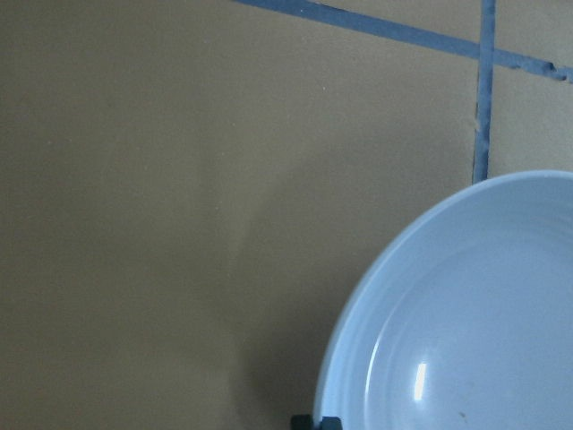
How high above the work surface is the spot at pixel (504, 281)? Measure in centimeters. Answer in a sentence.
It's 3.2 cm up.
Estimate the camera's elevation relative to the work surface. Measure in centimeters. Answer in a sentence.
The camera is at 19.8 cm.
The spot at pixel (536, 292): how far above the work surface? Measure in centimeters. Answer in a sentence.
Its height is 3.4 cm.
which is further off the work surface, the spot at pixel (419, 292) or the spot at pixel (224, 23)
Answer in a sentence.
The spot at pixel (419, 292) is higher.
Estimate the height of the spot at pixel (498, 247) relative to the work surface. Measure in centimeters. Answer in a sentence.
It's 3.4 cm up.
